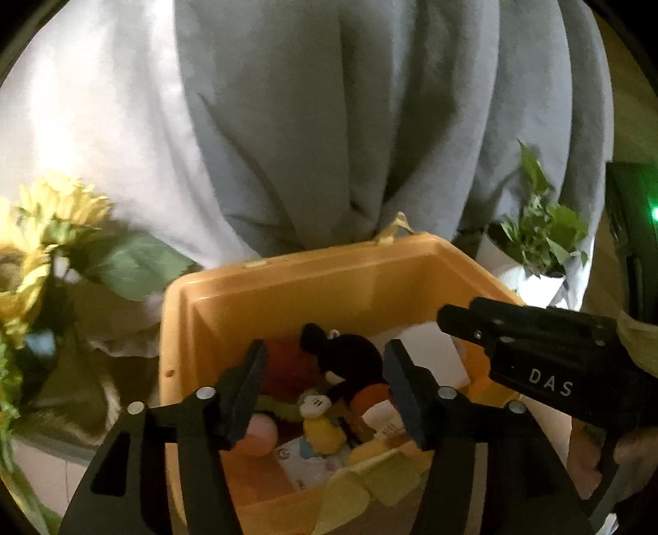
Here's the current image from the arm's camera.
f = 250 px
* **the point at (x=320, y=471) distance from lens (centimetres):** 16.1
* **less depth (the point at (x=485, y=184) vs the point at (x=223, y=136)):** point at (x=223, y=136)
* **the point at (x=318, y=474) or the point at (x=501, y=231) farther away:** point at (x=501, y=231)
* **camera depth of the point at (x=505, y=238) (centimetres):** 26.2
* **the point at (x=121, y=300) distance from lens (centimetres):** 21.4
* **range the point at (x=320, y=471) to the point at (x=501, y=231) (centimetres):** 33.6
